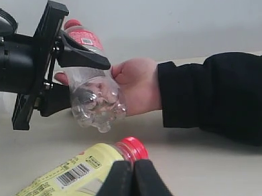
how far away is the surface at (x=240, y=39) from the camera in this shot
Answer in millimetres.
679 millimetres

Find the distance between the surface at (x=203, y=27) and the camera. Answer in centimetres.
66.6 centimetres

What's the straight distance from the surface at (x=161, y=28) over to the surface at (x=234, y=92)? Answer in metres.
0.329 metres

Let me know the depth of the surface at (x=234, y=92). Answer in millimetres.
374 millimetres

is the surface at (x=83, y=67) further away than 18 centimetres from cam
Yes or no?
yes

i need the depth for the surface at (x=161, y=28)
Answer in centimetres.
66.9 centimetres

